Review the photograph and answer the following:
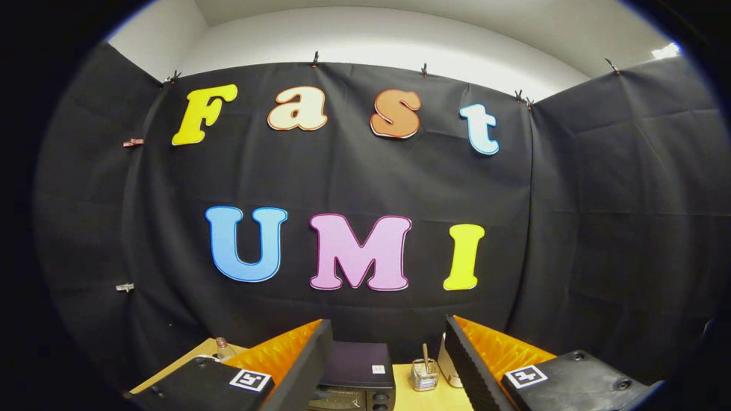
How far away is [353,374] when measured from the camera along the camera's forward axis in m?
0.422

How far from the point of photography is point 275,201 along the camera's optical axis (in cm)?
81.9

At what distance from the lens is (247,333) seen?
0.734 meters

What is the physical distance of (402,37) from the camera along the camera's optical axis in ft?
3.464

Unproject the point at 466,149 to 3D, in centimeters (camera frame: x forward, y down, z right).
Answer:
(91.4, -26.8, 40.4)

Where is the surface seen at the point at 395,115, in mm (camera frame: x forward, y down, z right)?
(906, -409, 110)

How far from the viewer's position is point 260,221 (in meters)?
0.804

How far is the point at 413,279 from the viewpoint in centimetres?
80.6

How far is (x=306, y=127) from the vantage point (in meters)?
0.864

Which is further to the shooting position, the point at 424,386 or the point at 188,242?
the point at 188,242

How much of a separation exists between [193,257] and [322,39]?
1.332 m

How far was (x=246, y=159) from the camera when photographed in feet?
2.723

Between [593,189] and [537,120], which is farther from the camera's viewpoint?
[537,120]

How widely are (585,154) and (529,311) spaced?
0.813 meters

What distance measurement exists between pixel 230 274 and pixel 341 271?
41.9cm

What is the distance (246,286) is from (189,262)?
0.916 feet
